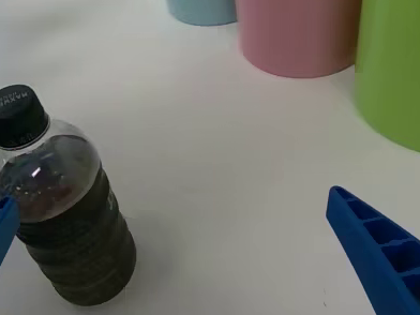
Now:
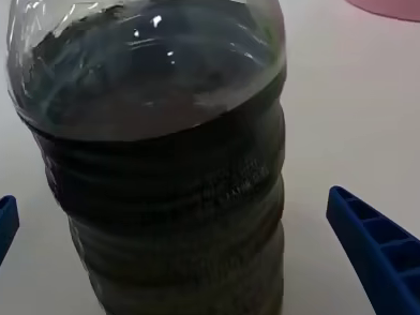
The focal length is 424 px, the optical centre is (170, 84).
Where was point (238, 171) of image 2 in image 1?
[75, 226]
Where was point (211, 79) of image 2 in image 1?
[57, 202]
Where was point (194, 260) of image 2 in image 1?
[66, 255]
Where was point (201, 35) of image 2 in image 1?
[53, 188]
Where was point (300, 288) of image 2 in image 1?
[148, 259]
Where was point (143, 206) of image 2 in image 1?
[41, 239]
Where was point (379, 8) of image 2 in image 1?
[258, 63]
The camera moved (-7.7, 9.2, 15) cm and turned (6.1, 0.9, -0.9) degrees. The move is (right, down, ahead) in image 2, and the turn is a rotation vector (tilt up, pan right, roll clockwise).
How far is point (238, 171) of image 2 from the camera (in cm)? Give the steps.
Match in image 1: (75, 226)
Lens distortion: small
Without the rotation = (75, 226) rotated by (-6.1, -0.9, 0.9) degrees = (61, 277)
Disparity in x = 61 - 238 = -177 px
Pixels from centre = 61 - 170 = -109 px
Depth = (focal length × move right - pixels from centre × move ahead) / disparity = (424 × (-7.7) - (-109) × 15) / (-177) = (-3264.8 - (-1635)) / (-177) = -1629.8 / (-177) = 9.2 cm
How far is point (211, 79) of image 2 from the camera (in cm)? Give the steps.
Match in image 1: (57, 202)
Lens distortion: small
Without the rotation = (57, 202) rotated by (-6.1, -0.9, 0.9) degrees = (43, 251)
Disparity in y = 251 - 79 = 172 px
Pixels from centre = 251 - 84 = 167 px
Depth = (focal length × move down - pixels from centre × move ahead) / disparity = (424 × 9.2 - 167 × 15) / 172 = (3900.8 - 2505) / 172 = 1395.8 / 172 = 8.1 cm
